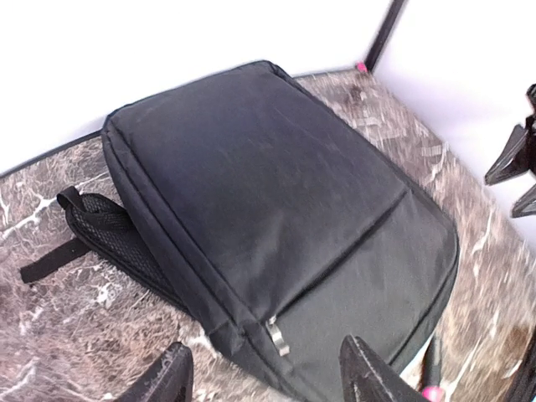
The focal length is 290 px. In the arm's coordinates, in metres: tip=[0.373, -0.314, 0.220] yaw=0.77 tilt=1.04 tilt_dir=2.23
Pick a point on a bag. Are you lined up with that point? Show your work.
Bag: at (275, 201)
Where the gripper would land if lowered vertically: (227, 369)
Error right in the picture ≈ 0.030 m
Error up in the picture ≈ 0.142 m
Picture right, in the arm's axes = (cos(yaw), sin(yaw)) = (cos(0.77), sin(0.77)) = (0.718, 0.696)
Picture up, in the arm's axes = (-sin(yaw), cos(yaw)) = (-0.696, 0.718)
Move = error right × picture right + error up × picture up = 0.030 × (0.718, 0.696) + 0.142 × (-0.696, 0.718) = (-0.077, 0.123) m
Target = tip + move = (0.373, -0.314) + (-0.077, 0.123) = (0.296, -0.191) m
Distance to move = √((-0.077)² + 0.123²) = 0.145 m
Lined up (within 0.02 m)? 0.145 ≥ 0.02, so no
